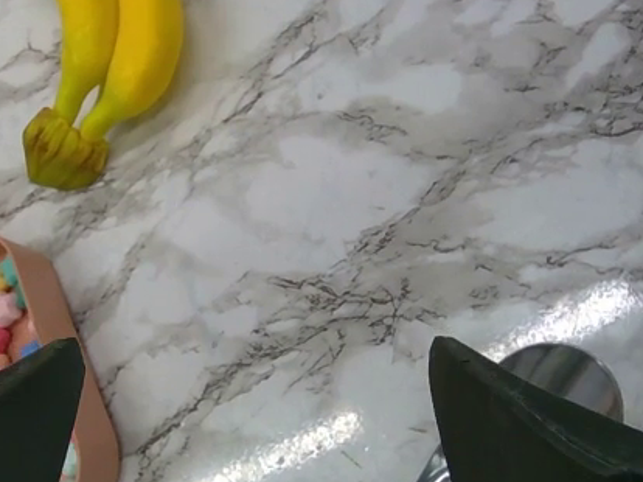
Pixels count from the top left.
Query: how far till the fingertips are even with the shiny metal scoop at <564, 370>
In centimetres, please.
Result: 3.5
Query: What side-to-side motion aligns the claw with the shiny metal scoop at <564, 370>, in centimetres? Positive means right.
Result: 11.2
